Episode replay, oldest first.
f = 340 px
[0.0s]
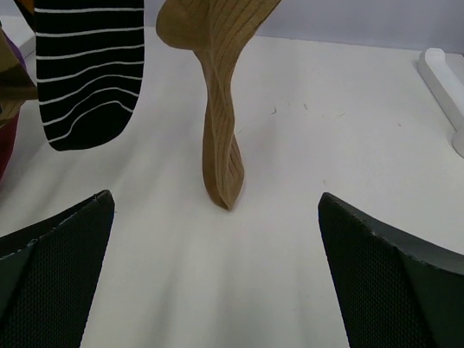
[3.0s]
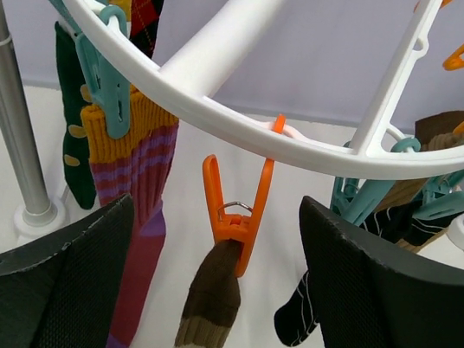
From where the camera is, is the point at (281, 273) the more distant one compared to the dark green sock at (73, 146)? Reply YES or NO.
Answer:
YES
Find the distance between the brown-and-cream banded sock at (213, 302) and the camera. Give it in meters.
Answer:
around 0.137 meters
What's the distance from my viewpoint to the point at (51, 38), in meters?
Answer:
around 0.503 meters
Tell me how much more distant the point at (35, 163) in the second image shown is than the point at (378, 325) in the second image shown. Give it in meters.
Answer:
around 0.225 meters
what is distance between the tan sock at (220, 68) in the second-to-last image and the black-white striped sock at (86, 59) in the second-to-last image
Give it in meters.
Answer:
around 0.078 meters
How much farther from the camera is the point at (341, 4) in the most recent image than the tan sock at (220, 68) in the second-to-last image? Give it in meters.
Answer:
0.295 meters
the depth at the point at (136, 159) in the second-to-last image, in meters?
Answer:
around 0.349 meters
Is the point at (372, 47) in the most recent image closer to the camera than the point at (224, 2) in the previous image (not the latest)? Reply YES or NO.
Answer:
NO
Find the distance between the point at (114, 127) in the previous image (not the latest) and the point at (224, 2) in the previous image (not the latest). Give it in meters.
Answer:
around 0.104 meters
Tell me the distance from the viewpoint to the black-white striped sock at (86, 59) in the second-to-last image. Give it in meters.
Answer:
around 0.185 meters
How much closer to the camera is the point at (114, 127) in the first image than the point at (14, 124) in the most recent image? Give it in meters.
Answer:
0.034 meters
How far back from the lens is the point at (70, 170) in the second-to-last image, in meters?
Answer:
around 0.335 meters
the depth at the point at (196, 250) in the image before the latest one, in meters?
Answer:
around 0.282 meters
